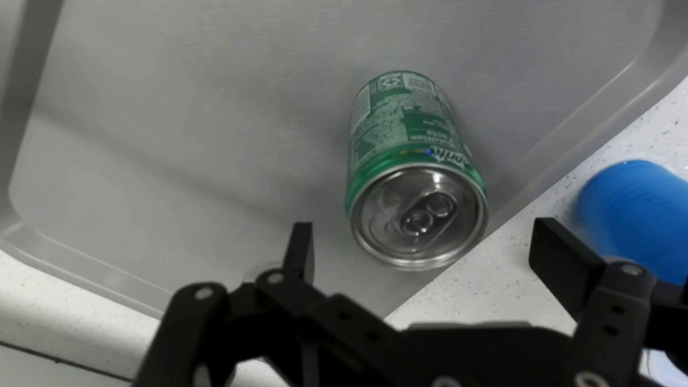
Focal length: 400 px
If you measured from the camera, would the green can at (403, 121) or the point at (260, 212) be closer?
the green can at (403, 121)
How far is the point at (516, 198) from me, looking through this camera? Report lengths in metres.
roughly 0.263 m
Compute the norm of the vector from the green can at (403, 121) to the point at (350, 342). Report lengths in metres.
roughly 0.109 m
How far away from the viewer does the point at (401, 59) sit? Report lengths in metres.
roughly 0.224 m
Judge whether the point at (669, 159) lies more than 0.39 m away from the camera.
no
how far away is the point at (350, 342) from the camera in this shot
Report lengths in metres.
roughly 0.081 m
